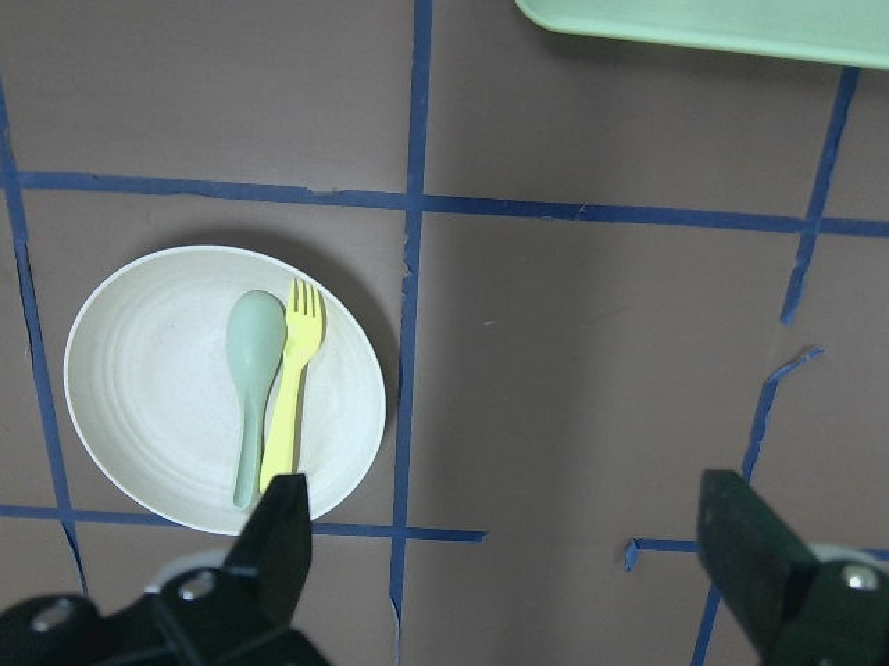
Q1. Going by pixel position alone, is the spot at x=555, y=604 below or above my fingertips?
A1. below

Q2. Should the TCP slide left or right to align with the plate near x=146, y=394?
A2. left

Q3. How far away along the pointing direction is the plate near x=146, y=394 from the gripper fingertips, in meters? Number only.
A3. 0.25

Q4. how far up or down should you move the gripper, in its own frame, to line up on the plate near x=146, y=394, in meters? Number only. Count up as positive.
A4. -0.06

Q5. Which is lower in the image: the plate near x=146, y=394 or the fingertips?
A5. the fingertips

